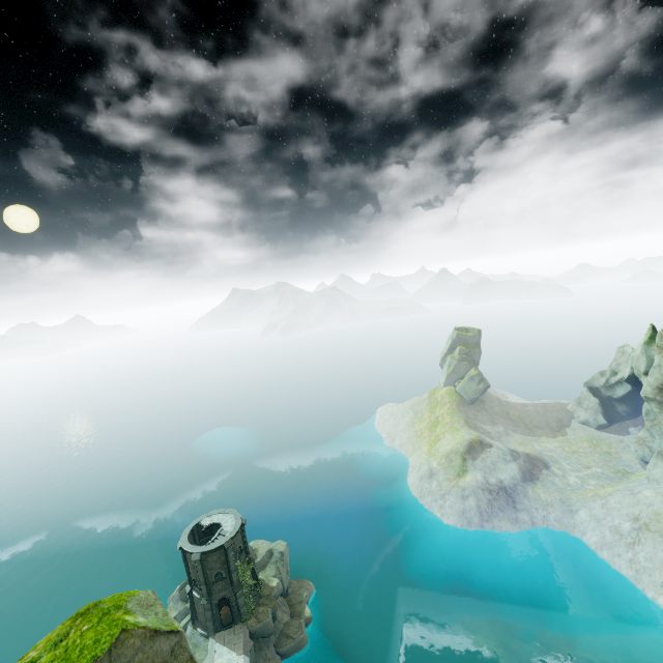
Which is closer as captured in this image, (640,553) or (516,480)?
(640,553)

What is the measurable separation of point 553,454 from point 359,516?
39.7 metres

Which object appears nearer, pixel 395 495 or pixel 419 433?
pixel 395 495

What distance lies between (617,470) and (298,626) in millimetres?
57388

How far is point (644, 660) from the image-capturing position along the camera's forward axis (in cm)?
3569

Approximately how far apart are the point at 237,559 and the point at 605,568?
47501 millimetres

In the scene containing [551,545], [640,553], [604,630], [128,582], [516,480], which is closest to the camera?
[604,630]

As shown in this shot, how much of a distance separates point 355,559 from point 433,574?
14179 millimetres

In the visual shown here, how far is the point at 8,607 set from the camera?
62281 mm

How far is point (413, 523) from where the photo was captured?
192 ft

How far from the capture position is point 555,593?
43188mm

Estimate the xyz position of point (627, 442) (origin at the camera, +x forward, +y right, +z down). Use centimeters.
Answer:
(6281, 5604, 2110)

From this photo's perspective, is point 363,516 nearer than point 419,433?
Yes

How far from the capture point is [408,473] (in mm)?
68812

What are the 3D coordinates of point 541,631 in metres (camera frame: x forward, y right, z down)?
(40.66, 25.73, 36.78)

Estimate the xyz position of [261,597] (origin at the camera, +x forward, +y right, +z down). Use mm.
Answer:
(40438, -8530, 32413)

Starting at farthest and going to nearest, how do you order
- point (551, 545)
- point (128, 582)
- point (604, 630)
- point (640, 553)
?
1. point (128, 582)
2. point (551, 545)
3. point (640, 553)
4. point (604, 630)

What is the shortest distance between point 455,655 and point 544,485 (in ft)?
94.6

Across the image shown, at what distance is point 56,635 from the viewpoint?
15.7 feet

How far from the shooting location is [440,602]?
152 feet

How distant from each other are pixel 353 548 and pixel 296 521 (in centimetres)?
1709

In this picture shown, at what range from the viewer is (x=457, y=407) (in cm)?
7581

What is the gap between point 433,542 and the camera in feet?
174
